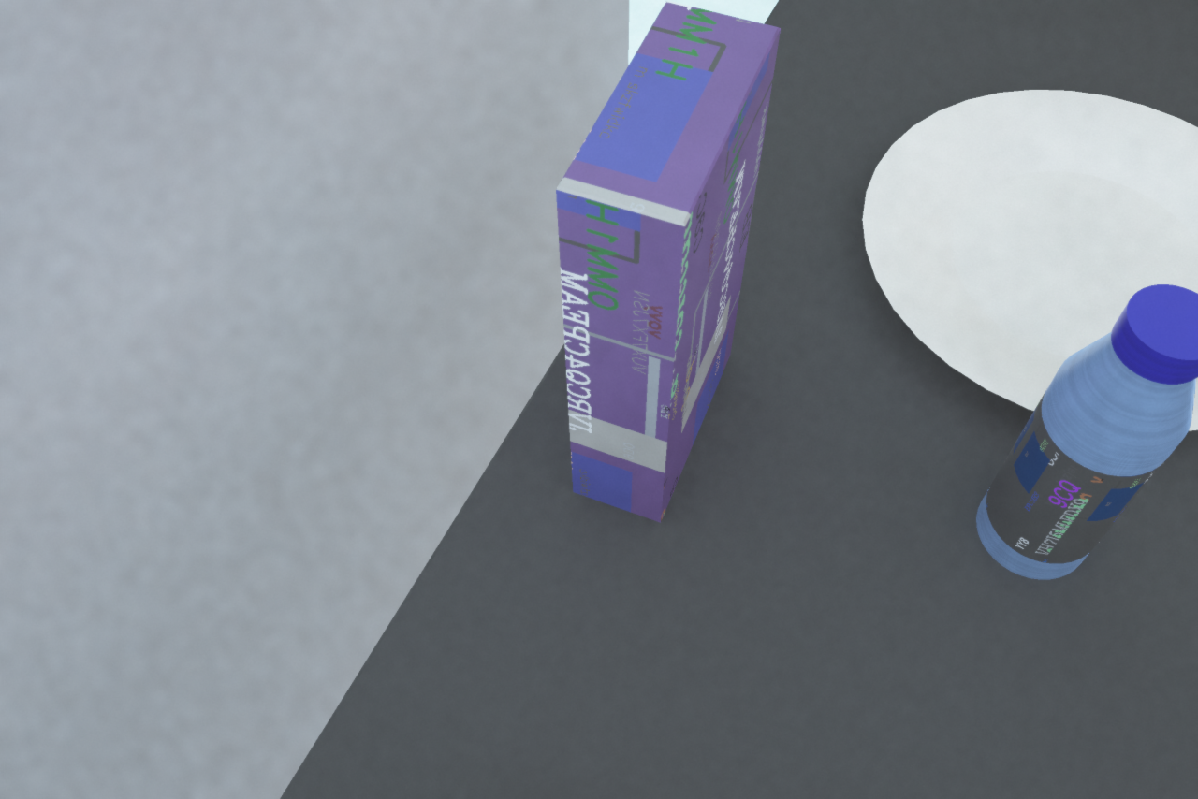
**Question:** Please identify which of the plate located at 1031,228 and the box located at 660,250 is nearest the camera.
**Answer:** the box

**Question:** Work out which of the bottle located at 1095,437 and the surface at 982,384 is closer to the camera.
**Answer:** the bottle located at 1095,437

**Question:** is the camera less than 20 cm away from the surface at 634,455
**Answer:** no

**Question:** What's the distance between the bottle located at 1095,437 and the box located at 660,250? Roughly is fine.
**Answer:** 16 cm

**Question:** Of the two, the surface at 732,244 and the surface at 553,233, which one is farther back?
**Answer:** the surface at 553,233

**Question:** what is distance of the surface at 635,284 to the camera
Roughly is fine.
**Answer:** 34 cm

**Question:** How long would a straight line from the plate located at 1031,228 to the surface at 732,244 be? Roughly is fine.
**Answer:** 22 cm

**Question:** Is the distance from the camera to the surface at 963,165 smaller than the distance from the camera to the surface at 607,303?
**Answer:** no

